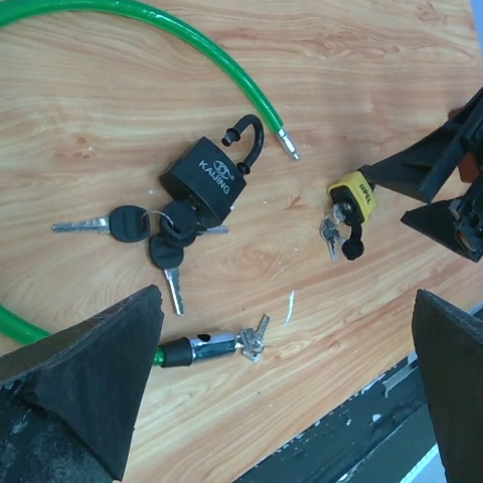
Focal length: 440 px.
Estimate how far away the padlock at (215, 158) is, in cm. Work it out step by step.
True size: about 5.1 cm
Opposite edges: (198, 141), (245, 187)
Size in pixels = sqrt((245 - 198)^2 + (187 - 141)^2) = 66 px
Distance from the camera = focal length * true size / size in pixels = 440 * 5.1 / 66 = 34.0 cm
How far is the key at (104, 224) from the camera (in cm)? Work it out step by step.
True size: about 6.1 cm
Opposite edges: (55, 224), (149, 224)
Size in pixels = 149 - 55 = 94 px
Distance from the camera = focal length * true size / size in pixels = 440 * 6.1 / 94 = 28.6 cm
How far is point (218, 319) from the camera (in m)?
0.352
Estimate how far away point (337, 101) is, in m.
0.478
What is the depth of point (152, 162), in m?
0.330
